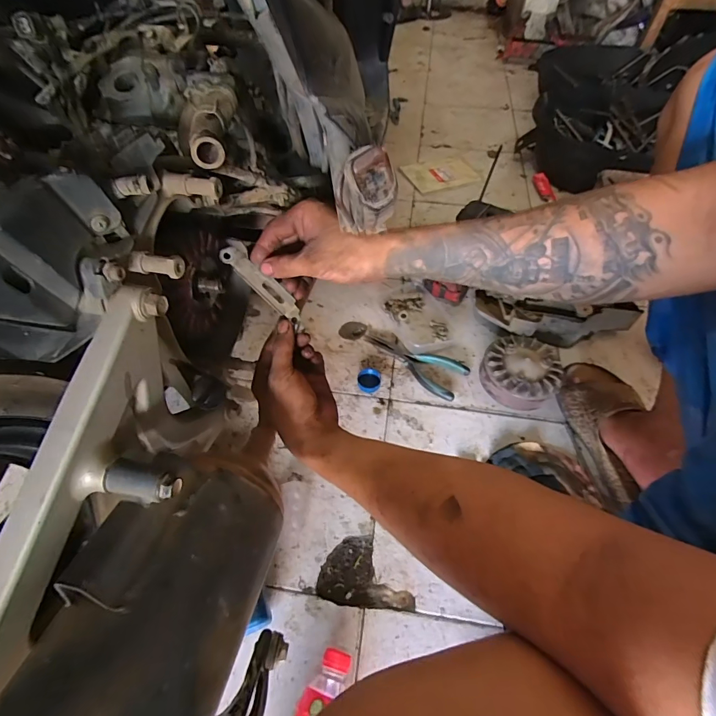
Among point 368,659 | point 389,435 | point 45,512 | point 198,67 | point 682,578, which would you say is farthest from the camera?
point 389,435

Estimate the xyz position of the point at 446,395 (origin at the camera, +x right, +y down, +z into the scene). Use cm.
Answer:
(14.8, 6.3, 67.1)

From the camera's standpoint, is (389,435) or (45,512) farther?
(389,435)

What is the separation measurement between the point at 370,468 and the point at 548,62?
5.501ft

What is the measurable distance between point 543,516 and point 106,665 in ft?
0.795

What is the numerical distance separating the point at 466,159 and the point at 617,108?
0.429 meters

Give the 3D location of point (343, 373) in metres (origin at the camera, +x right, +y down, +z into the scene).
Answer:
(-0.025, 0.027, 0.714)

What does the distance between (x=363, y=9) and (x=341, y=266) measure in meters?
0.816

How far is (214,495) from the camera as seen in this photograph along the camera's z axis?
0.931 feet

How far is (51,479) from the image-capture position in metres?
0.242

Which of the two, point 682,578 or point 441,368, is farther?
point 441,368

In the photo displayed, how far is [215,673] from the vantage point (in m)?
0.232

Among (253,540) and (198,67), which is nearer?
(253,540)

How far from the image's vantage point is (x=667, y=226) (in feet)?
0.943

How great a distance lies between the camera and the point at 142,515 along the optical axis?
0.252 m

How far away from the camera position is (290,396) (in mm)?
382

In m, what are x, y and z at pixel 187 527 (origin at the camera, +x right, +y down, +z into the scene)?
(-0.111, 0.110, 0.260)

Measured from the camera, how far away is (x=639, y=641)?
14.9 centimetres

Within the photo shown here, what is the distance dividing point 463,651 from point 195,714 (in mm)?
147

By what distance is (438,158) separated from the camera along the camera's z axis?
1.231 meters

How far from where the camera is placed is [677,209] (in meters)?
0.282

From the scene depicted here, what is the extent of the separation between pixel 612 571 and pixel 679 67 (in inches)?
75.43

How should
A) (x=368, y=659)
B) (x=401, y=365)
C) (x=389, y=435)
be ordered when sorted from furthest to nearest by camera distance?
(x=401, y=365), (x=389, y=435), (x=368, y=659)
